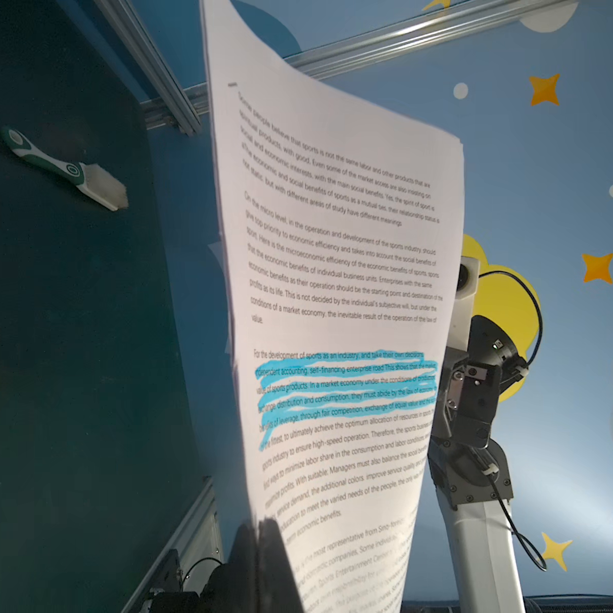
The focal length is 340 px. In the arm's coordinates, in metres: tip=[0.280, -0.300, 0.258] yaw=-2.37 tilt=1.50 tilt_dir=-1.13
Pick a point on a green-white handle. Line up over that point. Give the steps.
Green-white handle: pixel (67, 169)
Where the gripper would land: left of the picture
Gap right in the picture ≈ 0.008 m
Gap up in the picture ≈ 0.369 m
Picture right, in the arm's axes = (cos(yaw), sin(yaw)) = (cos(-2.37), sin(-2.37)) = (-0.717, -0.697)
Picture up, in the arm's axes = (-sin(yaw), cos(yaw)) = (0.697, -0.717)
Move = gap right × picture right + gap up × picture up = 0.008 × (-0.717, -0.697) + 0.369 × (0.697, -0.717) = (0.251, -0.270) m
Target = tip + move = (0.280, -0.300) + (0.251, -0.270) = (0.531, -0.570) m
Distance to move = √(0.251² + (-0.270)²) = 0.369 m
Lined up before moving (within 0.02 m)? 0.369 ≥ 0.02, so no
